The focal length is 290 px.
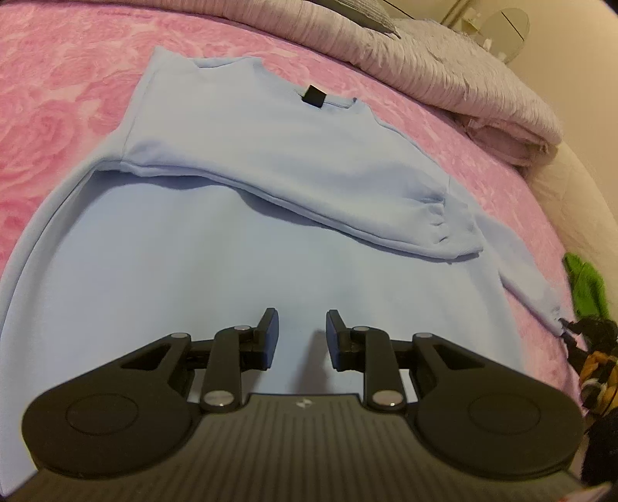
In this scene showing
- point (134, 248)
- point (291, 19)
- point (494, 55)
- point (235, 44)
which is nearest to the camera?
point (134, 248)

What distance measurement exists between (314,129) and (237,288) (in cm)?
22.7

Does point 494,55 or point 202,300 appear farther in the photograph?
point 494,55

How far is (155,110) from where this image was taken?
209mm

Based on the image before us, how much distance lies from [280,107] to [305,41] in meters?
0.319

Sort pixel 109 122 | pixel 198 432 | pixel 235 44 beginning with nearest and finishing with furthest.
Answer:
pixel 198 432, pixel 109 122, pixel 235 44

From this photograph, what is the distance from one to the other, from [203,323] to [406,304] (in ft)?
0.504

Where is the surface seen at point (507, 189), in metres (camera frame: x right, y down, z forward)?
(0.540, -0.155, 0.617)

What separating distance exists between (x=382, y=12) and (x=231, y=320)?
0.836m

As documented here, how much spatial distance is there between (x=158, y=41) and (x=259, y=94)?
19.9 centimetres

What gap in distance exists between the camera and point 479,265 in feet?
0.993

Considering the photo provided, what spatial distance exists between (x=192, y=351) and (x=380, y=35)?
73.2 centimetres

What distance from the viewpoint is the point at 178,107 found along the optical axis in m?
0.230

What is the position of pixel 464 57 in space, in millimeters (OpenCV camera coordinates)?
(506, -602, 660)

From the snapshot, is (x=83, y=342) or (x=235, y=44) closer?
(x=83, y=342)

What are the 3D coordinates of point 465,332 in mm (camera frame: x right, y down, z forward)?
(151, 78, 231)

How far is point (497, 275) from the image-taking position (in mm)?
304

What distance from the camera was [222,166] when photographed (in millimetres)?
203

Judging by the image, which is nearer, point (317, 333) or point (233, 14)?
point (317, 333)

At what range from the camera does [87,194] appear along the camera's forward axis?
145 mm

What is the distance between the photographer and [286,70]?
0.392 m

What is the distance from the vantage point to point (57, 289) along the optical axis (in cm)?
10.9

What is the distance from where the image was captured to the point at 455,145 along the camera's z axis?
578mm
